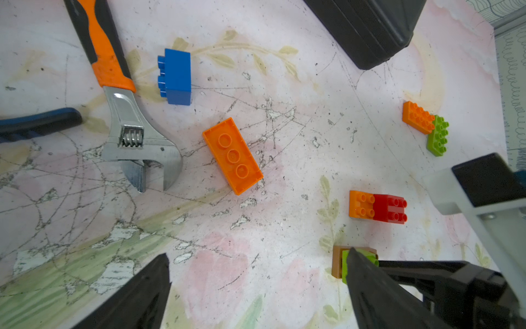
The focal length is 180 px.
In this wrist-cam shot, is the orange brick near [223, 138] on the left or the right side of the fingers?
left
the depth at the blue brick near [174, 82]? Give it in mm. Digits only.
145
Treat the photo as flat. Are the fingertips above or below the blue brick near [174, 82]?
below
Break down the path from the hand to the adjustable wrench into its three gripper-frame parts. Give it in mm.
left by 98, then up by 33, then forward by 75
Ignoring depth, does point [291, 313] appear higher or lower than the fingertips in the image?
lower
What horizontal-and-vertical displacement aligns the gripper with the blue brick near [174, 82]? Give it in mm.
left by 67, then up by 73
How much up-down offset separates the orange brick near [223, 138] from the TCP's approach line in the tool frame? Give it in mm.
up by 26
